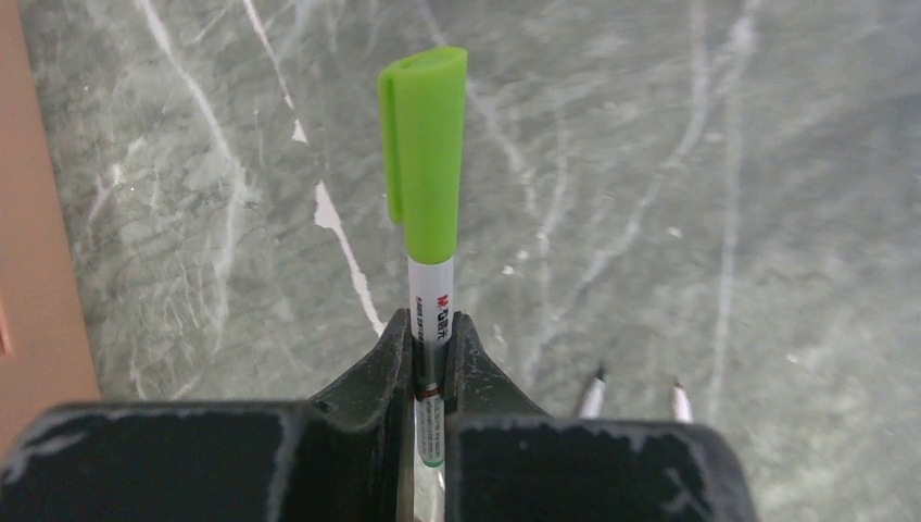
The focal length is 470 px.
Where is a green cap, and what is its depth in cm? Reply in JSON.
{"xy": [424, 81], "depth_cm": 7.4}
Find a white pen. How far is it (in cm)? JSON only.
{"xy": [593, 397], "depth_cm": 24.8}
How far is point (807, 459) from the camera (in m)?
0.28
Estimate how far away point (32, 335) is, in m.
0.17
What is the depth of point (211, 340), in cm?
21.4
